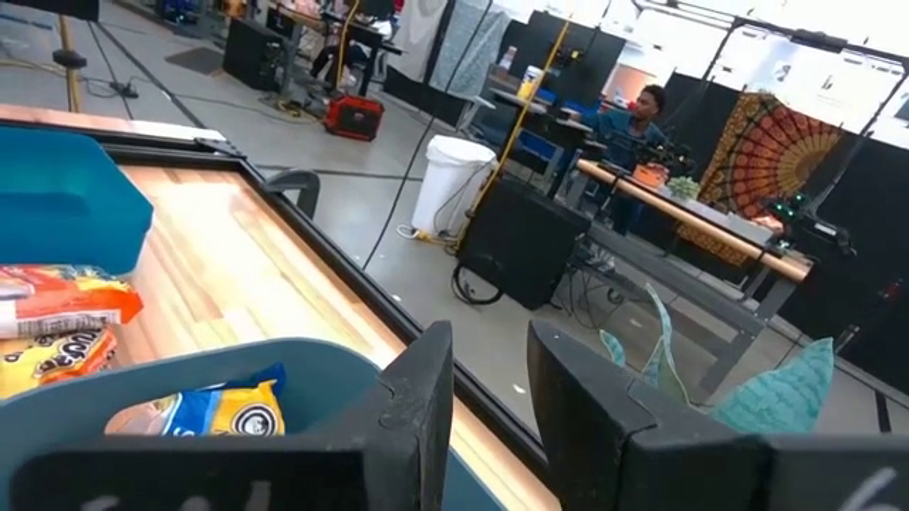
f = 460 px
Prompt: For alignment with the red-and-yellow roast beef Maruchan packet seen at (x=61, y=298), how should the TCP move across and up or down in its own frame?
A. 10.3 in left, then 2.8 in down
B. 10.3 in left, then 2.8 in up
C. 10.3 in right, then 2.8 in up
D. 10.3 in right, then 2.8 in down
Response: A

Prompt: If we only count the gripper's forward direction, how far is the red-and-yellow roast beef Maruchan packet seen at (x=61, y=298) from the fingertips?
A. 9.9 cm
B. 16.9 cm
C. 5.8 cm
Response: B

